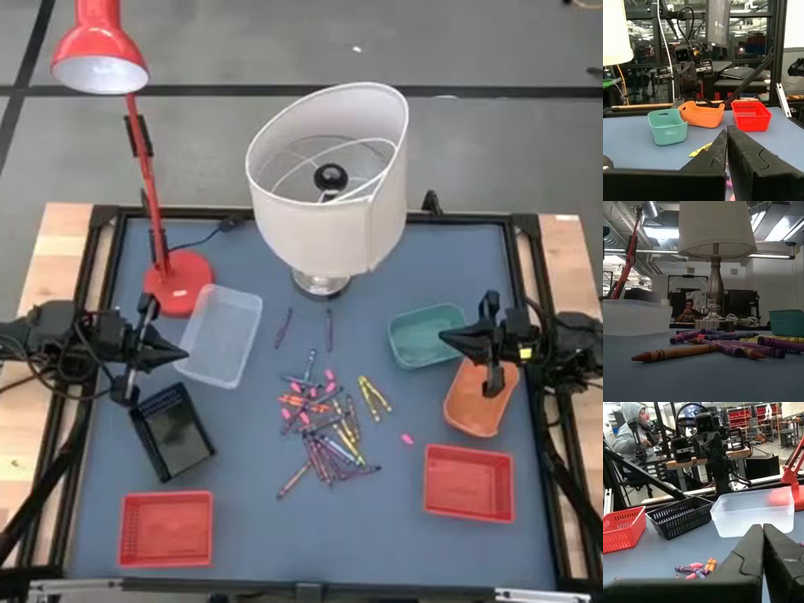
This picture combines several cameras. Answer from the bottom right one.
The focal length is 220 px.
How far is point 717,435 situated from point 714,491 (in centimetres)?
27.5

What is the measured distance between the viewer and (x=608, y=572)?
0.47m

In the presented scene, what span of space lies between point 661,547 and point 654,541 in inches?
1.73

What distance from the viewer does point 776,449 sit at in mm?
3972

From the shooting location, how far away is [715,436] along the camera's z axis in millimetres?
547

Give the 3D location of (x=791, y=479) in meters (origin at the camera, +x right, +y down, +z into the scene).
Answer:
(0.252, -0.067, 0.597)

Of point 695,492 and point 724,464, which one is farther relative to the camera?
point 695,492

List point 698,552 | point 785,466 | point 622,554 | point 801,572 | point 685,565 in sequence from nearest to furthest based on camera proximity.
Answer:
point 801,572
point 685,565
point 698,552
point 622,554
point 785,466

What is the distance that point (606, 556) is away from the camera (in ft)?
1.76

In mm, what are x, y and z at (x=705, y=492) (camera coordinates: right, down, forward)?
(12, -35, 802)

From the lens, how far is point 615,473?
2.683 feet

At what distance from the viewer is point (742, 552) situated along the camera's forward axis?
0.243 feet

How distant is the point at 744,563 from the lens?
6.6cm

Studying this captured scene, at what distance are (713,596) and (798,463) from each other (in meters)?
0.63

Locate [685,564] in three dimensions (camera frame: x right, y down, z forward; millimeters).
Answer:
(-32, 118, 428)

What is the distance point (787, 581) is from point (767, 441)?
14.892 feet

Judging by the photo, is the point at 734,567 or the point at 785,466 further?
the point at 785,466

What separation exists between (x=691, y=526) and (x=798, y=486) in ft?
1.13

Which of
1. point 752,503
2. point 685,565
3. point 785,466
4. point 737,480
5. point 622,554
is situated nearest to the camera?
point 685,565

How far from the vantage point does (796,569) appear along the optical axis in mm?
60

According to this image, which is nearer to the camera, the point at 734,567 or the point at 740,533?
the point at 734,567

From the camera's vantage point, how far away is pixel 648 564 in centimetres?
45.9

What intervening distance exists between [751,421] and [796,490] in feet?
13.23
